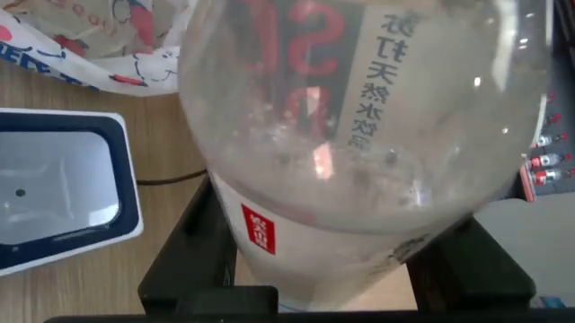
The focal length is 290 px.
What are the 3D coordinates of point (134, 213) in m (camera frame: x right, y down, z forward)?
(-0.106, 0.037, 0.202)

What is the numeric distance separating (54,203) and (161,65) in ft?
0.484

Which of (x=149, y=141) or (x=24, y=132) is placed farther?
(x=149, y=141)

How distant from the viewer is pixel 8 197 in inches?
6.01

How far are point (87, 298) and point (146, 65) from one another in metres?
0.195

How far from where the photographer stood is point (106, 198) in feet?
0.625

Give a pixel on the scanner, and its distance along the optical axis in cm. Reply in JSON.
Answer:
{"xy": [58, 202], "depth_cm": 16.9}

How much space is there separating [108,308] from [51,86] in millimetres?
185

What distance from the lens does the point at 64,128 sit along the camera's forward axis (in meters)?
0.179

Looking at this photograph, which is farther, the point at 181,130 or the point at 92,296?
the point at 181,130

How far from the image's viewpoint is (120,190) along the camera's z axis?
19.8 centimetres

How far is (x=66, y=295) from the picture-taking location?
21.1 cm

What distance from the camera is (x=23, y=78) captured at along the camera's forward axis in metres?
0.214

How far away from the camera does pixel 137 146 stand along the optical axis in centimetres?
28.3

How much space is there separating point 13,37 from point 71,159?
7.5 cm

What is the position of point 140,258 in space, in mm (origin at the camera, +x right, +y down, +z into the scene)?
(-133, 91, 265)

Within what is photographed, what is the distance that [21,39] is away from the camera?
0.554 ft

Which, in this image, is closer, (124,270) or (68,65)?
(68,65)
